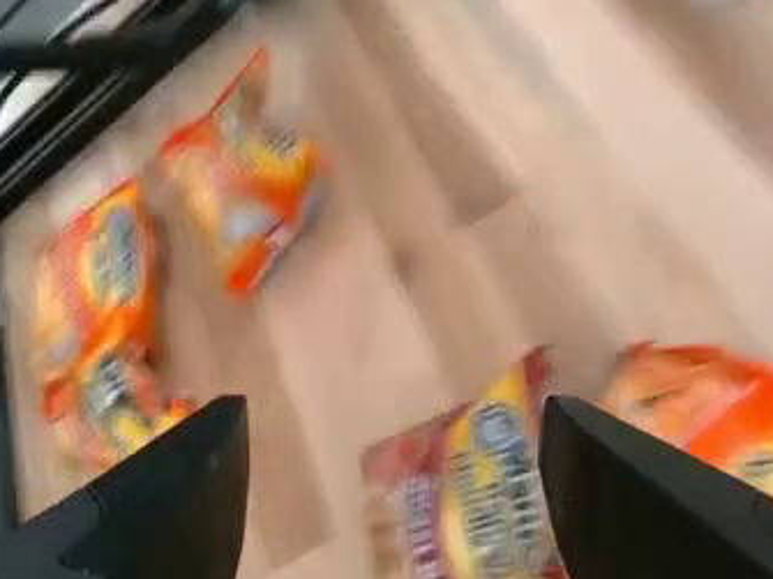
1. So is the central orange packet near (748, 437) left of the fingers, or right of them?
It's right for the central orange packet near (748, 437).
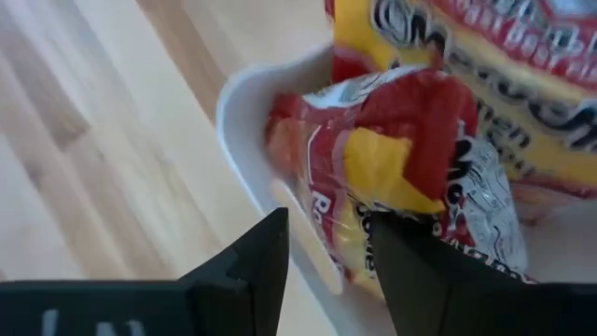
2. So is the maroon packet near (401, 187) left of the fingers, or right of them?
It's right for the maroon packet near (401, 187).
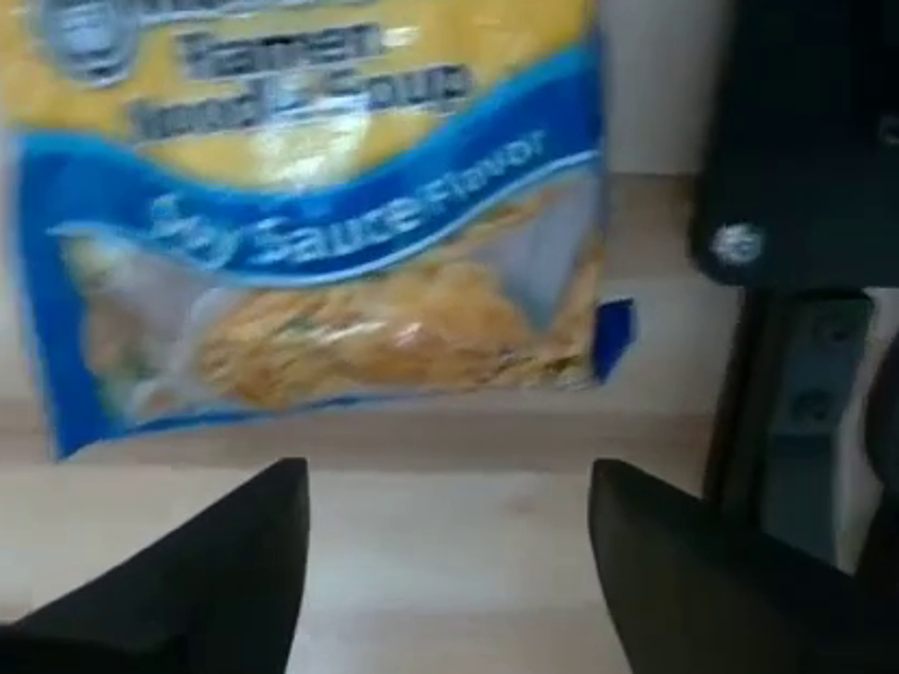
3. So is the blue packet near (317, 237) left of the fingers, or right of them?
It's left for the blue packet near (317, 237).
